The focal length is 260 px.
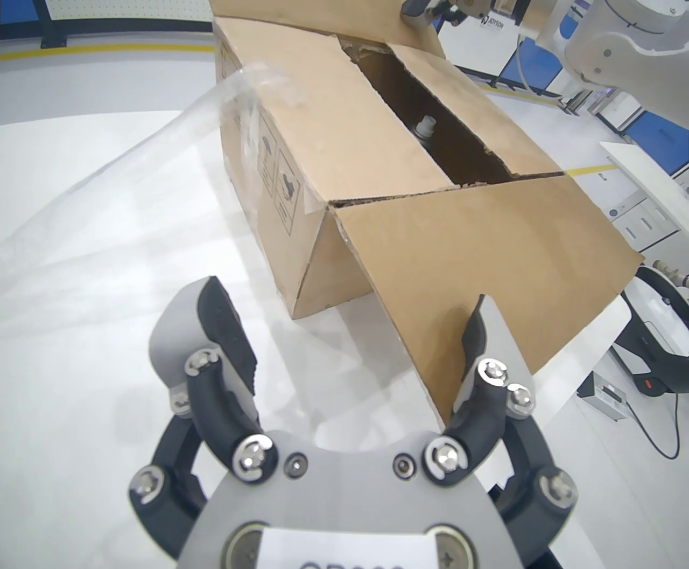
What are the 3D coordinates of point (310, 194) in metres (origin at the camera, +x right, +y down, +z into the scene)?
(-0.022, -0.049, 0.139)

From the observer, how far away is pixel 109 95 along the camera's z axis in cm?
118.4

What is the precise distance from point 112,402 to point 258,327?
0.13 meters

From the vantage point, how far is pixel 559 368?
341 millimetres

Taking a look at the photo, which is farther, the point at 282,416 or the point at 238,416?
the point at 282,416

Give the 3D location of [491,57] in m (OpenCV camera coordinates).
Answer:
(1.679, -2.736, 2.900)

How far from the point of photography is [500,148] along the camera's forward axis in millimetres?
233

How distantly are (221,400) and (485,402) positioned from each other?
76 millimetres

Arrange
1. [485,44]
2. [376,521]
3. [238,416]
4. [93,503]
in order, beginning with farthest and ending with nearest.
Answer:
1. [485,44]
2. [93,503]
3. [238,416]
4. [376,521]

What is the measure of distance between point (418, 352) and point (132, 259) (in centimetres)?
28.8

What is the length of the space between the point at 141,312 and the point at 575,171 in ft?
13.05

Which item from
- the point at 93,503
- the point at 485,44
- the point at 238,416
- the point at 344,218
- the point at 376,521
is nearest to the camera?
the point at 376,521

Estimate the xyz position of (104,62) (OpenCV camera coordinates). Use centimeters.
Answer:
(-139.7, -124.9, 128.6)

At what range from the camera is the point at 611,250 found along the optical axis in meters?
0.22

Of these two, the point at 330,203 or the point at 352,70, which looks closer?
the point at 330,203

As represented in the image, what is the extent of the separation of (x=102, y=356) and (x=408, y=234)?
0.26m

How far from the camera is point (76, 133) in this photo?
0.954 feet

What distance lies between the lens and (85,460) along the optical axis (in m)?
0.17

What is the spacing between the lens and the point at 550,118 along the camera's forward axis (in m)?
3.50

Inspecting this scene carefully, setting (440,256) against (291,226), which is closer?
(440,256)

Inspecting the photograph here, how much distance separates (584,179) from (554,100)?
2511 millimetres

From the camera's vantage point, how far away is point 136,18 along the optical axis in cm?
141.0

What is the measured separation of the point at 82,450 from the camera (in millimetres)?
171
